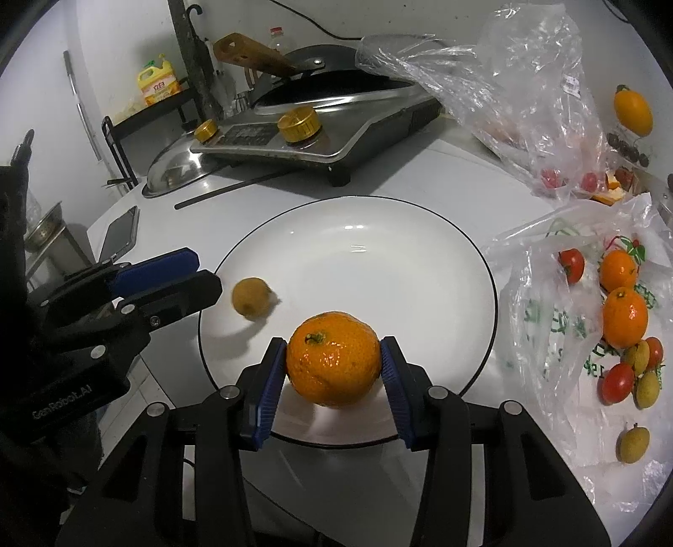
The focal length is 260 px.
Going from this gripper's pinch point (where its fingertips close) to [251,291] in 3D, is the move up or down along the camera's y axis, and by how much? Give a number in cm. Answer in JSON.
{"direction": "up", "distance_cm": 2.6}

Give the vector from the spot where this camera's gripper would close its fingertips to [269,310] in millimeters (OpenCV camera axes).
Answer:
(-43, -13, 39)

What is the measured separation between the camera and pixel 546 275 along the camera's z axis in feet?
0.467

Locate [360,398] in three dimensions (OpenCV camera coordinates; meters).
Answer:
(0.012, 0.053, 0.103)

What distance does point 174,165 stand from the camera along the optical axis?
442 millimetres

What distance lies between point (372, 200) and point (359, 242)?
3.5 cm

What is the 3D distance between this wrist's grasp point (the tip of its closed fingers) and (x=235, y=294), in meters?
0.071

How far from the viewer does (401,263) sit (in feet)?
0.586

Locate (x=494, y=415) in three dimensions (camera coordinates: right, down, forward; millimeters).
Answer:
(54, 47, 65)

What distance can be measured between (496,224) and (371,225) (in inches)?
4.84

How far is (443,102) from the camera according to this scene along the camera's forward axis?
0.281 metres

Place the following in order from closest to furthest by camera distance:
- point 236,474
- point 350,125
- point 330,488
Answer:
1. point 236,474
2. point 330,488
3. point 350,125

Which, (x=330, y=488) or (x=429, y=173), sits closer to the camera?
(x=330, y=488)

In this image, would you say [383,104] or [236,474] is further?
[383,104]

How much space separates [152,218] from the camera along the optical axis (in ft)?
1.121

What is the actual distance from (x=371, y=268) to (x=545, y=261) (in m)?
0.135

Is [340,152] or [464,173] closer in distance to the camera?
[340,152]

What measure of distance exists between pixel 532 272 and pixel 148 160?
1223 mm

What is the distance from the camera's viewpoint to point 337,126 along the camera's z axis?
21.6 cm

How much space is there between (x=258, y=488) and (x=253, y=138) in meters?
0.326

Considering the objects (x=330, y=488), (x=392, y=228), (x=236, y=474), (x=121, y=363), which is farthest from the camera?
(x=392, y=228)

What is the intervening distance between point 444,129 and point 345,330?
1.476ft

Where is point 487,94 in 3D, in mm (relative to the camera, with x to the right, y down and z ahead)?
(218, -254, 249)

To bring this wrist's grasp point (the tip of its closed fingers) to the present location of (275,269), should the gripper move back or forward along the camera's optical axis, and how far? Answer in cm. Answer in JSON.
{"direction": "forward", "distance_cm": 6.2}

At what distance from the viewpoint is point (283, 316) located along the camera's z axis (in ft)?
0.539

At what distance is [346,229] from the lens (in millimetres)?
201

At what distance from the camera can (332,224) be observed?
20.3cm
